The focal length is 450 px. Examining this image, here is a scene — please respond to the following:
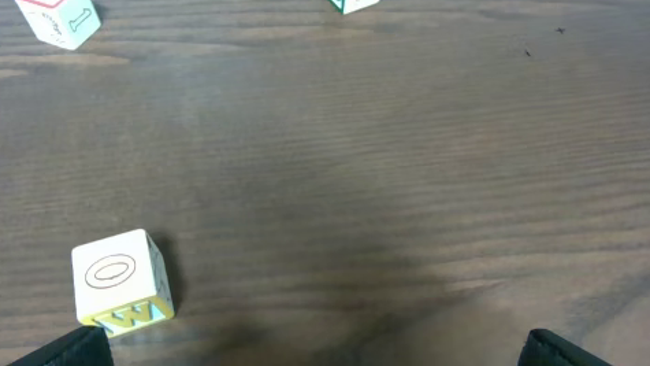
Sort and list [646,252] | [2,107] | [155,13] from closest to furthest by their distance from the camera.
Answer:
[646,252], [2,107], [155,13]

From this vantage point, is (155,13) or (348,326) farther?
(155,13)

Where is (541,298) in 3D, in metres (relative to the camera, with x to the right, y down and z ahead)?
(0.098, 0.052, 0.202)

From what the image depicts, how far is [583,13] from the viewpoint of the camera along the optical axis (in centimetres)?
32.3

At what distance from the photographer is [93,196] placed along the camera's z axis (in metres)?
0.221

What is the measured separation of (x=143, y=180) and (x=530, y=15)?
28.1cm

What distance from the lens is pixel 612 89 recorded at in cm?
28.0

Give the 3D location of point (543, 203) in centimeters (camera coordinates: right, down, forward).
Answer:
(11.3, 1.1, 23.1)

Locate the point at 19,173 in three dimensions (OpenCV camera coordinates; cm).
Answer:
(-16.0, -0.5, 22.7)

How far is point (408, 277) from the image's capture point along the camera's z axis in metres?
0.205

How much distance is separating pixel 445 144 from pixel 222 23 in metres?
0.169

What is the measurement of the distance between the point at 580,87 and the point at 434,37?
0.096 m

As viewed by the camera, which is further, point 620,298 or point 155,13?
point 155,13

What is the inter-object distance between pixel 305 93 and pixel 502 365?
0.575ft

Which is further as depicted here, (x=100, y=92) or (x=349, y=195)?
(x=100, y=92)

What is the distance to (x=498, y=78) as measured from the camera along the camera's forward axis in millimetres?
281

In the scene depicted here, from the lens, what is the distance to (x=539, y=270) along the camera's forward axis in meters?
0.210

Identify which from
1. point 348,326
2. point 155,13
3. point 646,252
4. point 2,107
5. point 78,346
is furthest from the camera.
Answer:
point 155,13

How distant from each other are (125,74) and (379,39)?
16.4 cm

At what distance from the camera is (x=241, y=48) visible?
0.940ft

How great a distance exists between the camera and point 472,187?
0.770 ft

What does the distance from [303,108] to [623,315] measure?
188 millimetres

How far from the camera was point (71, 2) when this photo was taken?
266 mm
